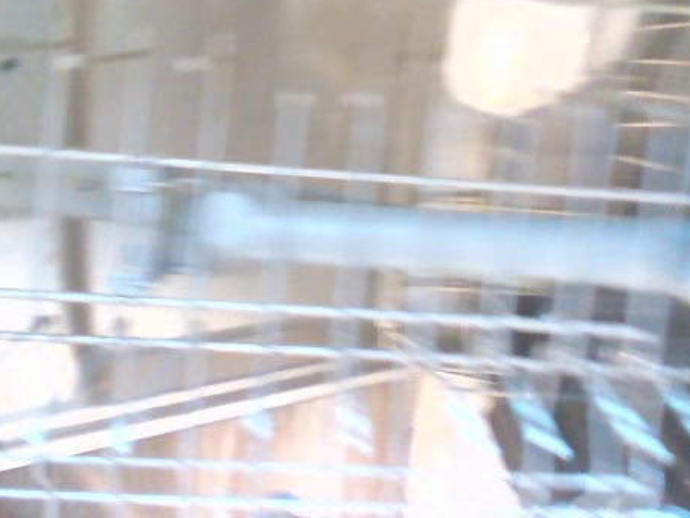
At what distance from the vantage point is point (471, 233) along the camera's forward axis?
398mm

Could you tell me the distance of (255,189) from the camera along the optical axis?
0.386 metres

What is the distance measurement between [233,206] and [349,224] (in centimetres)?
5.0

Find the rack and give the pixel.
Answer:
(328,331)

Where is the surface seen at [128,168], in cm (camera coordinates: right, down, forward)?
(-8.9, -3.7, 37.8)

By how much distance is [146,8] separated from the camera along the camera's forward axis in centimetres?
56.5

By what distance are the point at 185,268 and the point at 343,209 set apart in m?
0.072

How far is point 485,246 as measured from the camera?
0.398m

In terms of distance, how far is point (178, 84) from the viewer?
0.585 m

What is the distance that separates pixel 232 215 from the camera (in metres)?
0.383

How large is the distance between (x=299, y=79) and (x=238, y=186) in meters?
0.254

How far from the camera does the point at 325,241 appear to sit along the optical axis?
0.390 meters

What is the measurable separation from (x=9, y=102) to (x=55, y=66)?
0.033m

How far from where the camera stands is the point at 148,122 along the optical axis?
0.589 metres

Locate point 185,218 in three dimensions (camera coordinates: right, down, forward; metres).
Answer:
(-0.067, -0.017, 0.386)
